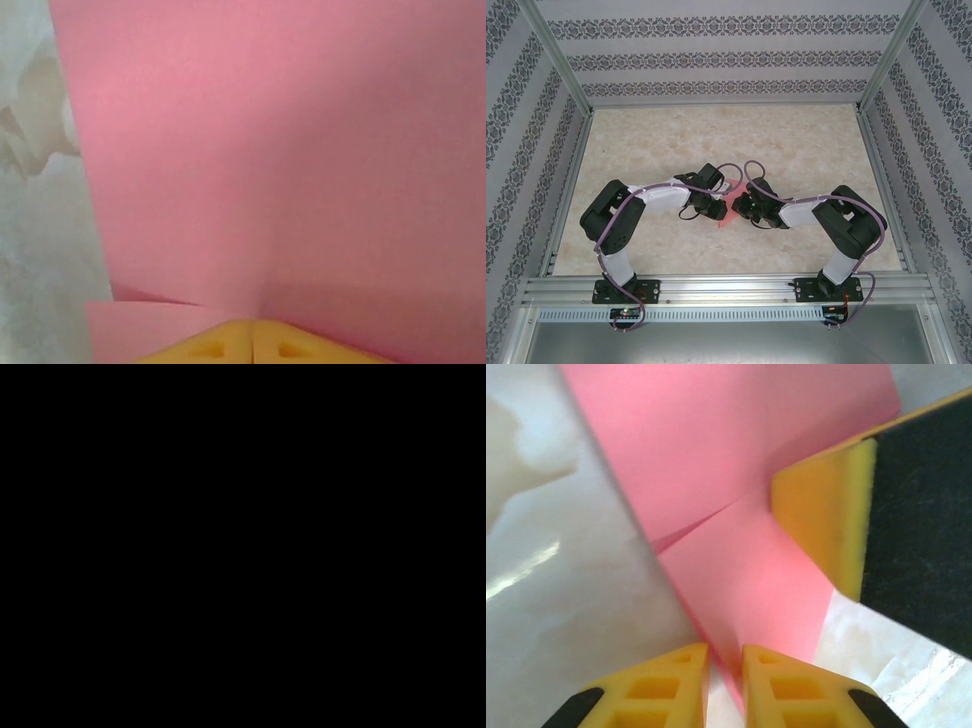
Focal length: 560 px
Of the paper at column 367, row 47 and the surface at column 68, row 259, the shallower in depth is the paper at column 367, row 47.
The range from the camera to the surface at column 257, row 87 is 0.09 m.
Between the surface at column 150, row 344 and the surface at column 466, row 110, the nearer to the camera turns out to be the surface at column 466, row 110.
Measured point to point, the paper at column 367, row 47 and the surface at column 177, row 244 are 0.06 m apart.
